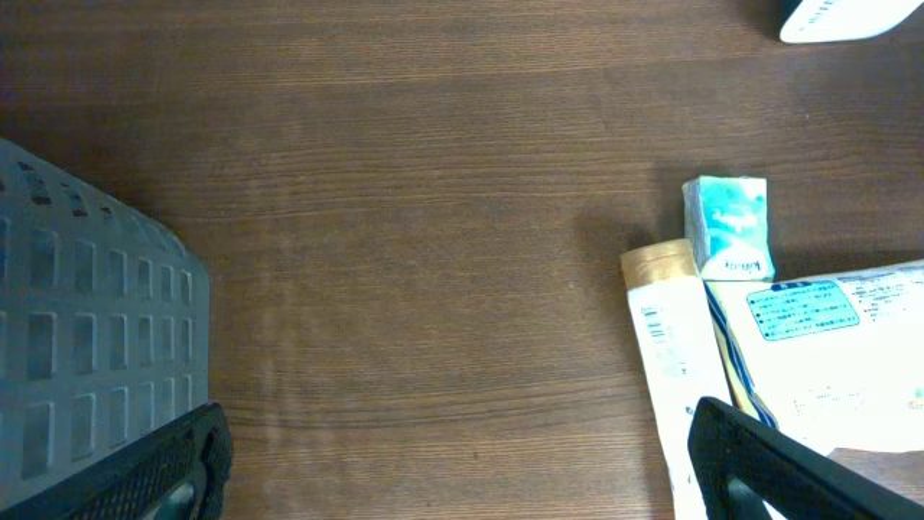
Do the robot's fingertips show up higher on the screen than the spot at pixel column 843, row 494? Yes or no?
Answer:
Yes.
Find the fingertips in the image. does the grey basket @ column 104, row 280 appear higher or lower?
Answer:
Higher.
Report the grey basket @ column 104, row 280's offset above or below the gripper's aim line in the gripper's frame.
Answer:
3.7 centimeters down.
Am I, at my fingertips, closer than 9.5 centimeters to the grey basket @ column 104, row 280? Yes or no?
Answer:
No.
